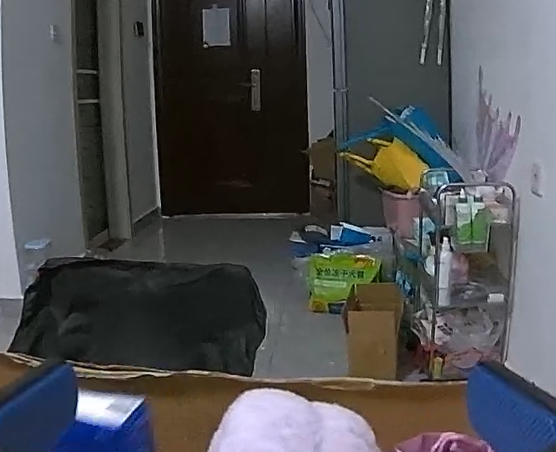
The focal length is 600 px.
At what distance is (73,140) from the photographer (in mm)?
3224

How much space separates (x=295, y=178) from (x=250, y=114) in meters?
0.606

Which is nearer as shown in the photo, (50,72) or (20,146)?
(20,146)

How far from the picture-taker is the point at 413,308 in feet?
6.892

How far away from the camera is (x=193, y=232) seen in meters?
4.308

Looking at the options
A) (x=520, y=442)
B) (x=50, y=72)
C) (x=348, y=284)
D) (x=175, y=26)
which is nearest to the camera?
(x=520, y=442)

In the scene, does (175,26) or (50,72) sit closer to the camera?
(50,72)

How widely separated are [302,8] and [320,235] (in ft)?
7.023

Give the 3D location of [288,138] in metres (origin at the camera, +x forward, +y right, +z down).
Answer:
(4.598, 0.081, -0.676)

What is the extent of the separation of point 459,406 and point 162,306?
0.865 meters

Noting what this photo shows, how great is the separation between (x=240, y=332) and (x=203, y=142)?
373.1 centimetres

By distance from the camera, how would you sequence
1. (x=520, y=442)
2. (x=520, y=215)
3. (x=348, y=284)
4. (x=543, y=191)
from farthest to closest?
(x=348, y=284), (x=520, y=215), (x=543, y=191), (x=520, y=442)

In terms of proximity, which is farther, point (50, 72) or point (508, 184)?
point (50, 72)

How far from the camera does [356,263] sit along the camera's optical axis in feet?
8.073

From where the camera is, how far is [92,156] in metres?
3.624

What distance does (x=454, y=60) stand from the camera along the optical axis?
2586 mm

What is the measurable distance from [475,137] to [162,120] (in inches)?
115.82

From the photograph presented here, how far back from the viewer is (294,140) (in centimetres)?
460.0

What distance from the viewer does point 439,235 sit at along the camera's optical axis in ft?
6.083

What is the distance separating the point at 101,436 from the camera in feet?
0.789

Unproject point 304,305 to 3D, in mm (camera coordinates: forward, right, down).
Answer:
(2731, 121, 365)

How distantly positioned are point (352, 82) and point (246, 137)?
197.3 cm

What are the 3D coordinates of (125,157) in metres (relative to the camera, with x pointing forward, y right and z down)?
(3.914, -1.024, -0.457)
